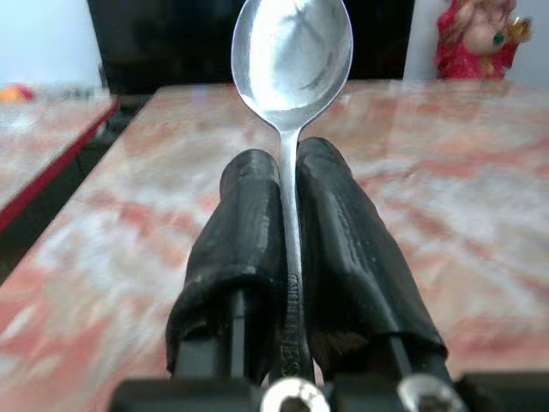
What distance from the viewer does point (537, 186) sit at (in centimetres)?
40.2

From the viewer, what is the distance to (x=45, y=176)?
1.641 feet

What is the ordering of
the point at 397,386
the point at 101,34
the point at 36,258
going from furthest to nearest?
the point at 101,34 > the point at 36,258 > the point at 397,386

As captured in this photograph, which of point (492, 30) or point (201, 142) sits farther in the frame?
point (492, 30)

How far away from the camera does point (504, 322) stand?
23.7cm

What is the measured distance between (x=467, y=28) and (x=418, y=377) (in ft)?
3.735

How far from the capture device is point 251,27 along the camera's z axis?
118 mm

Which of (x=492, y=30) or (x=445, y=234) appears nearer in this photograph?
(x=445, y=234)

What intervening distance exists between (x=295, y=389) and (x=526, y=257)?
30.7 centimetres

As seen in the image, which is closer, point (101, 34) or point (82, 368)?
point (82, 368)

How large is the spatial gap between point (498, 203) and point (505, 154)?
159mm

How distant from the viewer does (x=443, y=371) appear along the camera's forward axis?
0.229 feet

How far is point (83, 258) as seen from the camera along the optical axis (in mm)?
306

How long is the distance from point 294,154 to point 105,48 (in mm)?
997

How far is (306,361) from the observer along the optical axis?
2.93 inches

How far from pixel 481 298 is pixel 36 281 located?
349 mm

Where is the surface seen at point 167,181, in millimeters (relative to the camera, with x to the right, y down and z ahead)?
(-136, -26, 441)

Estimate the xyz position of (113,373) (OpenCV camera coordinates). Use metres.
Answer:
(-0.099, 0.105, 0.212)

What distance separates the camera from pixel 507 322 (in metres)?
0.237

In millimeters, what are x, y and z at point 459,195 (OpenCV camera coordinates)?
(208, -8, 391)

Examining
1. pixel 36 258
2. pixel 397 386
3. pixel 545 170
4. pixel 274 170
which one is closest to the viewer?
pixel 397 386

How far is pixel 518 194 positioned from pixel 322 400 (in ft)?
1.380

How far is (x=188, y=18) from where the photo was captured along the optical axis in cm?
88.0
